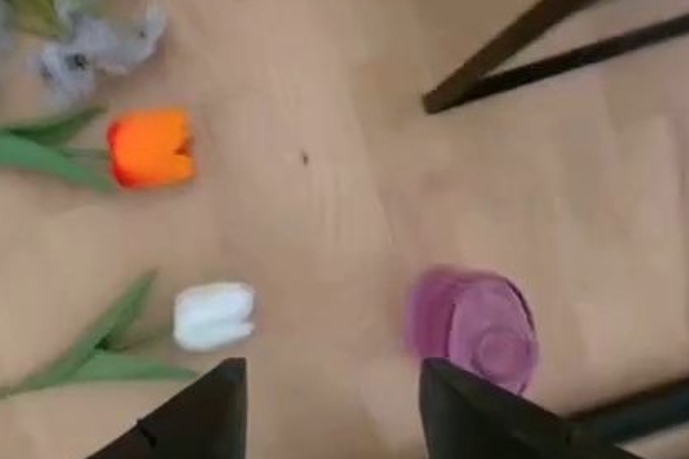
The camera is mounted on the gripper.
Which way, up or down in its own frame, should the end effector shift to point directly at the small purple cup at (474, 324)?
Down

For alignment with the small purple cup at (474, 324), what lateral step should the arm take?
Right 8.2 centimeters

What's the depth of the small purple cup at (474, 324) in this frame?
25.6 centimeters

